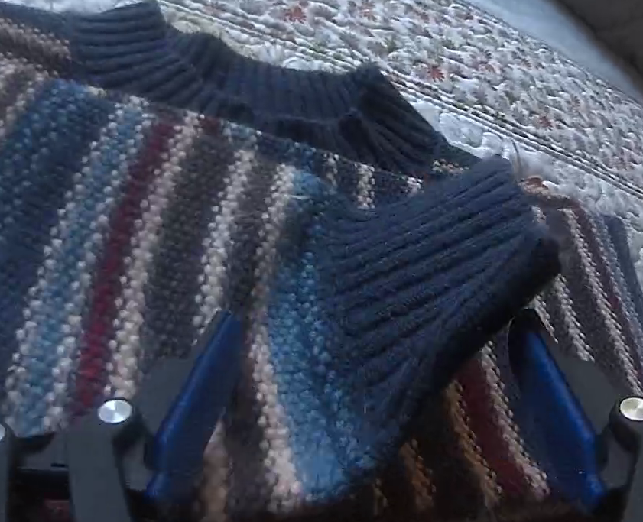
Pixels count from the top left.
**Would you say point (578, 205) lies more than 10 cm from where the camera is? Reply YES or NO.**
YES

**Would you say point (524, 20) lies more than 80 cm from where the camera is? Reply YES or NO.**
NO

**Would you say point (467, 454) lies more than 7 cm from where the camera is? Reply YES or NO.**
YES

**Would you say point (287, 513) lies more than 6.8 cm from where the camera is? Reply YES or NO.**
YES

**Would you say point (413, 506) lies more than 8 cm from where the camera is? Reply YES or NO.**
YES

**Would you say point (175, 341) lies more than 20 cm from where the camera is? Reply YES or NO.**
NO

